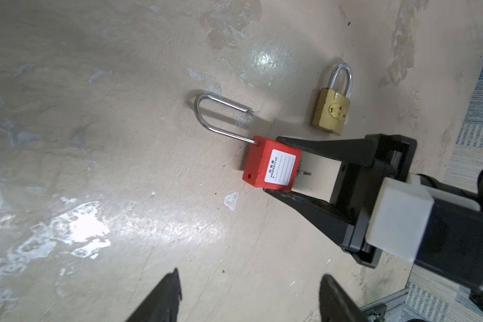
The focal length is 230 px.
**Would the brass padlock near [330, 110] have to shift right in the image to move horizontally toward the red padlock near [256, 168]?**
no

**In a mirror-image copy of the picture, is the red padlock near [256, 168] farther left than the brass padlock near [330, 110]?**
no

